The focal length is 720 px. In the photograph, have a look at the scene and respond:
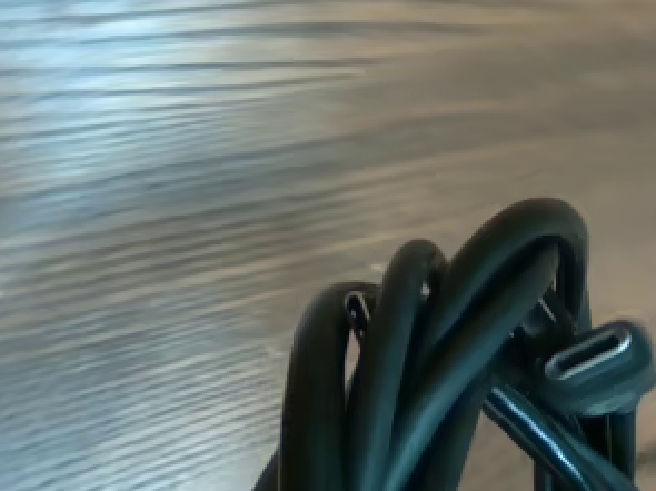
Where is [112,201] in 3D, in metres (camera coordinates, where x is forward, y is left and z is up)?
(0.194, 0.057, 0.012)

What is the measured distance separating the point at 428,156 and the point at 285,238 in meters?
0.06

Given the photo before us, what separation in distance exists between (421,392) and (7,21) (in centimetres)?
14.6

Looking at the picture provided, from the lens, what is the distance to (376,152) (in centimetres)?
22.7

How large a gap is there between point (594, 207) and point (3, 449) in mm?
214

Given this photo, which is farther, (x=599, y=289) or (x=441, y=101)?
(x=599, y=289)

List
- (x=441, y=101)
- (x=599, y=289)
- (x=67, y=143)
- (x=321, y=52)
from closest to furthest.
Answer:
(x=67, y=143) < (x=321, y=52) < (x=441, y=101) < (x=599, y=289)

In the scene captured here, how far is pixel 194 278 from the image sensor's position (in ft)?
0.68

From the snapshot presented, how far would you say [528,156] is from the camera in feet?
0.84

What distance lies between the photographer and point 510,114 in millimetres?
250

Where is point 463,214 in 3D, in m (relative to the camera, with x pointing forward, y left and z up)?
(0.246, -0.047, 0.011)

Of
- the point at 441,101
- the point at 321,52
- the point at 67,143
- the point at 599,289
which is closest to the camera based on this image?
the point at 67,143

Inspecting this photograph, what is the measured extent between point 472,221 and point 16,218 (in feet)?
0.47

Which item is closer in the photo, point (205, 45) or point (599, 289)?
point (205, 45)

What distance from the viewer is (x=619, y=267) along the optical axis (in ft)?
0.93

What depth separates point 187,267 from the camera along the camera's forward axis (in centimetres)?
20.5

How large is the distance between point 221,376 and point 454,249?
89 mm

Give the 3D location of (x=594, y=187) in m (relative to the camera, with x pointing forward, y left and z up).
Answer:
(0.273, -0.103, 0.022)

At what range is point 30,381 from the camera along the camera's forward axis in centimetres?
19.1

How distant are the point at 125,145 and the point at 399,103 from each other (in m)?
0.09

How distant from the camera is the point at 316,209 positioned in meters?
0.22

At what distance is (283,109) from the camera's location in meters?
0.21

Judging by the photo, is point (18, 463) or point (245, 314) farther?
point (245, 314)
